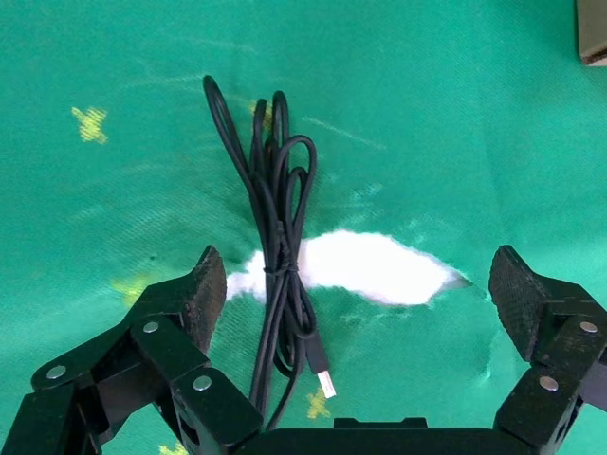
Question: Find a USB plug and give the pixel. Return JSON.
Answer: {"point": [322, 375]}

